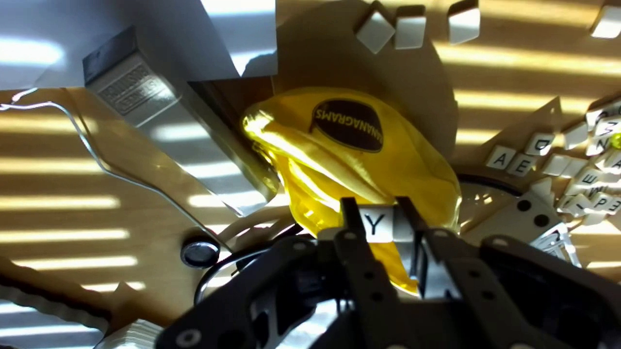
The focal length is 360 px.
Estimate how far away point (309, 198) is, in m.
0.24
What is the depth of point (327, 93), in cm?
21.6
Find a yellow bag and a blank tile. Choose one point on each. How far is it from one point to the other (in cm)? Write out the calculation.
Yellow bag: at (343, 148), depth ≈ 20.8 cm
Blank tile: at (376, 32), depth ≈ 21.7 cm
Gap across the image ≈ 7.5 cm
Depth gap = 21.7 - 20.8 = 0.9 cm
Total distance = √(gap across the image² + depth gap²) = √(7.5² + 0.9²) = 7.6 cm
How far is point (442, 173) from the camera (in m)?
0.26
